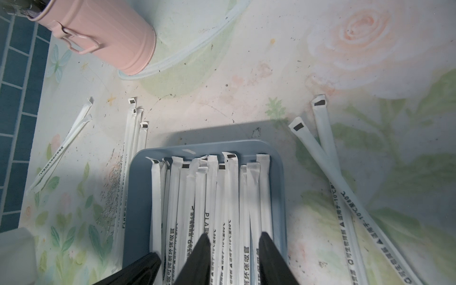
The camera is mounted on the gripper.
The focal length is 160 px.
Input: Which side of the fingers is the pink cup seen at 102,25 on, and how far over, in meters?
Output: left: 0.169 m
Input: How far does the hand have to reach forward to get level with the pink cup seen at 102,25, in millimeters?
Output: 190 mm
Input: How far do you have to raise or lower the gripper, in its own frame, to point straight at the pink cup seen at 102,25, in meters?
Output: up: 0.128 m
